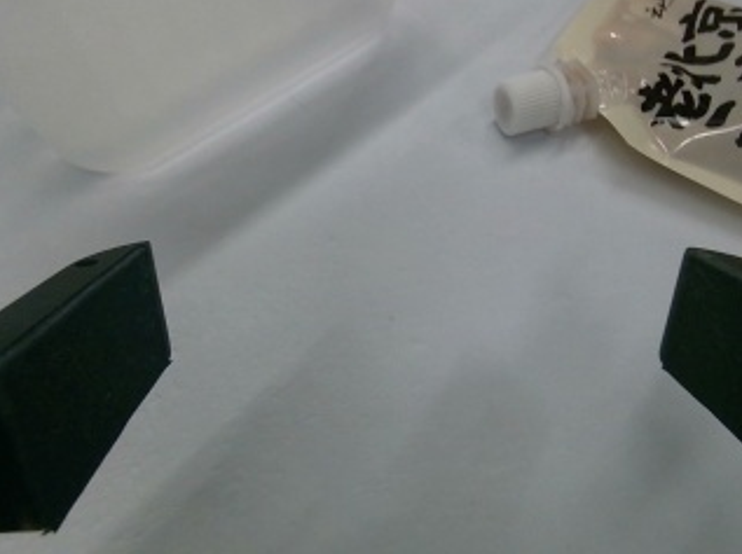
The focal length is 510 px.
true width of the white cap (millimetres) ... 21
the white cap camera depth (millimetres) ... 150
